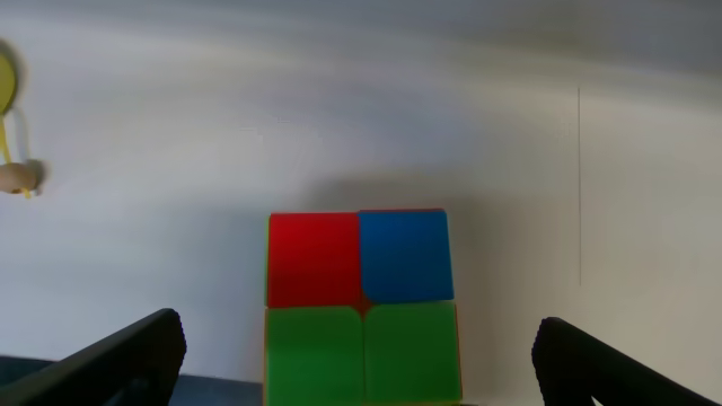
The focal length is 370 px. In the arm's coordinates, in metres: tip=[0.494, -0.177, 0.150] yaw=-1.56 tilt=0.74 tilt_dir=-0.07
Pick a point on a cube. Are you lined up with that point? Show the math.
Cube: pixel (361, 305)
Where the gripper would land if lowered straight down: (360, 319)
Offset right in the picture ≈ 0.001 m
Offset up in the picture ≈ 0.004 m
Picture right, in the arm's axes = (cos(yaw), sin(yaw)) = (cos(-1.56), sin(-1.56)) = (0.011, -1.000)
Picture up, in the arm's axes = (-sin(yaw), cos(yaw)) = (1.000, 0.011)
Move = offset right × picture right + offset up × picture up = 0.001 × (0.011, -1.000) + 0.004 × (1.000, 0.011) = (0.004, -0.001) m
New position = tip + move = (0.494, -0.177) + (0.004, -0.001) = (0.498, -0.178) m
Length of the move = √(0.004² + (-0.001)²) = 0.004 m
Lined up (within 0.02 m)? 0.004 < 0.02, so yes
